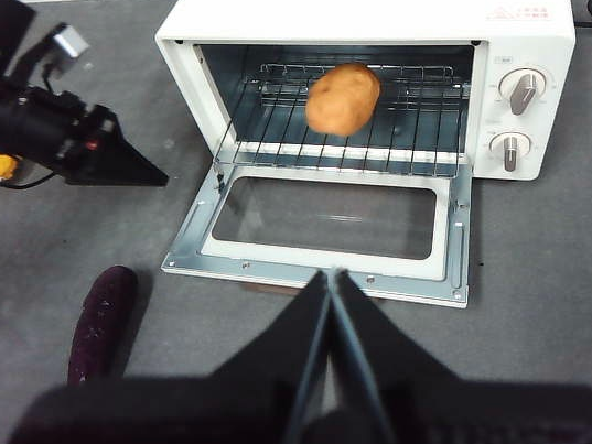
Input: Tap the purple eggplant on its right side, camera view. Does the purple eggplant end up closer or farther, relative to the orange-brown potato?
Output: farther
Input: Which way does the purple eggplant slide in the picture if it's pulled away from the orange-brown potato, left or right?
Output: left
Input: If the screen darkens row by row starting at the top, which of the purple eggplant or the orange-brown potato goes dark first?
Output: the orange-brown potato
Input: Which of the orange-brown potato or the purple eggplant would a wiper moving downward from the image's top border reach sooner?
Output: the orange-brown potato
